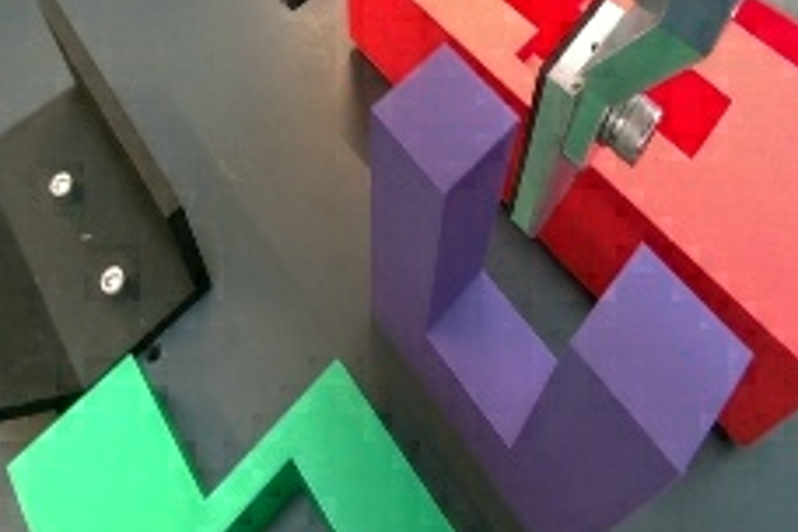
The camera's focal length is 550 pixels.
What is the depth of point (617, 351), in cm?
12.3
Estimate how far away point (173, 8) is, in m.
0.318
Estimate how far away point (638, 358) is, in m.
0.122
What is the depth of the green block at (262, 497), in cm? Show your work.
Physical size ~ 13.1 cm
Edges: (19, 497), (428, 497)
Size in pixels = 428 - 19 = 409 px
Distance = focal length * physical size / size in pixels = 550 * 13.1 / 409 = 17.6 cm
